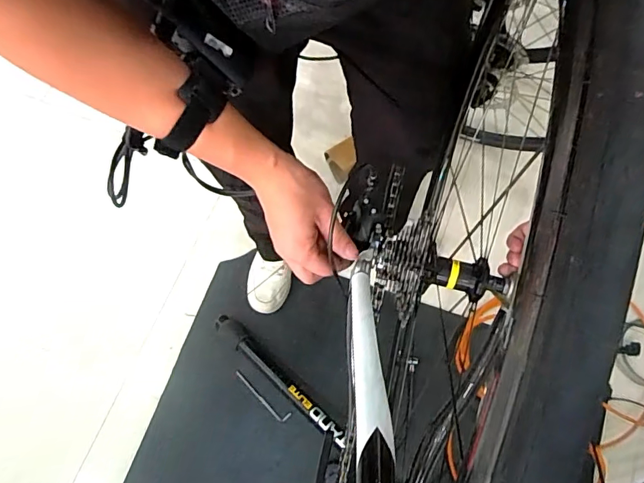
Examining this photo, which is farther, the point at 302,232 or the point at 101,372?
the point at 101,372

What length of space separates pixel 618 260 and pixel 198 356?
1.117m

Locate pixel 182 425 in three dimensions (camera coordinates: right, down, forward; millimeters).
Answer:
(-335, 439, 1107)

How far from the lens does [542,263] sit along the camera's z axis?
0.153 metres

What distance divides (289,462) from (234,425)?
158 millimetres

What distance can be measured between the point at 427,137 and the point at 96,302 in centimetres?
86.5

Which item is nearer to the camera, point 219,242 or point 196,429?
point 196,429

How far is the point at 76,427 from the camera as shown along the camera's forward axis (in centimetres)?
109.6

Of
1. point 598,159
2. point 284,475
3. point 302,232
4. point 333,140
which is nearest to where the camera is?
point 598,159

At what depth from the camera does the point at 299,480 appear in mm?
1075

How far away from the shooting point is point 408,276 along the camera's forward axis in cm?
44.2

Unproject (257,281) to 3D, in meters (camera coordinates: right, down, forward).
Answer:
(-0.160, 0.100, 1.153)

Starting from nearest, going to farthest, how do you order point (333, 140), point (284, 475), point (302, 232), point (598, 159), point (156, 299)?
point (598, 159) < point (302, 232) < point (284, 475) < point (156, 299) < point (333, 140)

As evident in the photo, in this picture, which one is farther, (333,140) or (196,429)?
(333,140)

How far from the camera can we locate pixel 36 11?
0.294 metres

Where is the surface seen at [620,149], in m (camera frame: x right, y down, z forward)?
(0.086, -0.026, 0.131)

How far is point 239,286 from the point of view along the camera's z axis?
1183 mm

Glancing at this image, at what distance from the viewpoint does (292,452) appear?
1.096m

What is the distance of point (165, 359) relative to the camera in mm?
1196

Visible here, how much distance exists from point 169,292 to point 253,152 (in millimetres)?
919

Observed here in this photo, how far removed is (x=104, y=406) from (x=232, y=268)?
45.1 cm

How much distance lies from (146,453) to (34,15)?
105.8cm

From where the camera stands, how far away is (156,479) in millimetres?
1086
